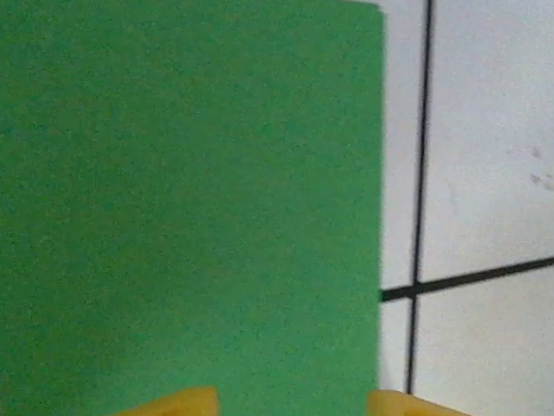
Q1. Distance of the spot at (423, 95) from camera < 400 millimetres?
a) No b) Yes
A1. b

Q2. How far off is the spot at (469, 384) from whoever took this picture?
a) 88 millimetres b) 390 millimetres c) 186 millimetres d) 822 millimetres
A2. c

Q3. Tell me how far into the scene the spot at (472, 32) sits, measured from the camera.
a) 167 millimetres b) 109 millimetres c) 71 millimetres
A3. a

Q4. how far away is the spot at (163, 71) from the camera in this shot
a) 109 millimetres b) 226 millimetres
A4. a

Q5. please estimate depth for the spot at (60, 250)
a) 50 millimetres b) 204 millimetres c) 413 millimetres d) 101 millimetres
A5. d

